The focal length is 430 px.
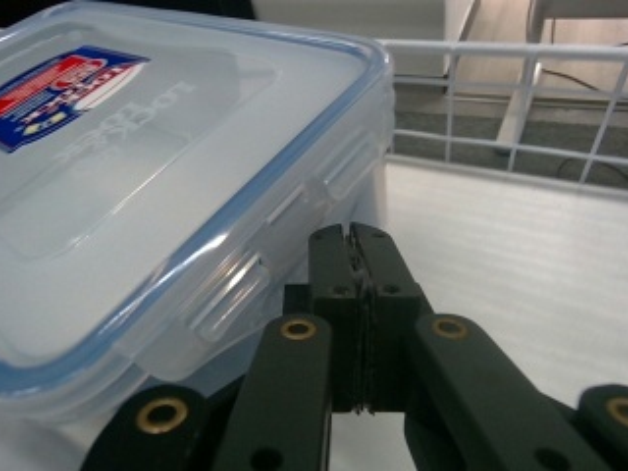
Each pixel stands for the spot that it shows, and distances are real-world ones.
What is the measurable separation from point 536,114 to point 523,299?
4.353ft

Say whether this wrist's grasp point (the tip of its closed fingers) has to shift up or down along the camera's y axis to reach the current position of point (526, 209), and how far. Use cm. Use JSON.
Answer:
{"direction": "up", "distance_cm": 3.2}

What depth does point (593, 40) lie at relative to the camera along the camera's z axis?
162.5cm

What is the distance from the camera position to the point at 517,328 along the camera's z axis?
335mm

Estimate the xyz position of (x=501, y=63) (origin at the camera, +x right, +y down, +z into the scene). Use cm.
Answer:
(73.4, -67.4, 167.1)

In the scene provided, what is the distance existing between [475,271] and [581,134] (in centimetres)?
126.0

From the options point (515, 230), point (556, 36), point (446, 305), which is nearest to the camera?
point (446, 305)

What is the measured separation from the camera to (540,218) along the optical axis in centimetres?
40.5

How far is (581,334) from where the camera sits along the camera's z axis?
325 mm

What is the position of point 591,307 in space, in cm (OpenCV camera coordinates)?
(22.1, 5.7, 34.0)

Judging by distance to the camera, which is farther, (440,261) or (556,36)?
(556,36)

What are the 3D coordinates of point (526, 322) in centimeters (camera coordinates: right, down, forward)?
(16.8, 6.9, 33.7)

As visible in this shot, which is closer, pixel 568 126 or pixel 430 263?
pixel 430 263

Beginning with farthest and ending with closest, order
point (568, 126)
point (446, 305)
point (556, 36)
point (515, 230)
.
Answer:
point (556, 36) → point (568, 126) → point (515, 230) → point (446, 305)

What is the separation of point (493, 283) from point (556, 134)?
1.244 m

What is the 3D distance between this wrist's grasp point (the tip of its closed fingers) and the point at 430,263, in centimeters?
29.2

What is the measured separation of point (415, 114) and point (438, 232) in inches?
49.63

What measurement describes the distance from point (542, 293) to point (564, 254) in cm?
5.1

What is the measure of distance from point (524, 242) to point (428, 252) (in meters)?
0.087

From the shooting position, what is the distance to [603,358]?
0.312m

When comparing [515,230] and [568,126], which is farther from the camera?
[568,126]

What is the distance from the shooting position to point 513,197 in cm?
42.7

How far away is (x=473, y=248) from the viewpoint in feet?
1.289

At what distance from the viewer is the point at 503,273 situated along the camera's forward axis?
0.370 meters

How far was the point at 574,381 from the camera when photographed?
302 mm

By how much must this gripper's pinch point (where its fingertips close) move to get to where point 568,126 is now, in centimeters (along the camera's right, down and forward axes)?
(82.1, -36.2, 127.9)
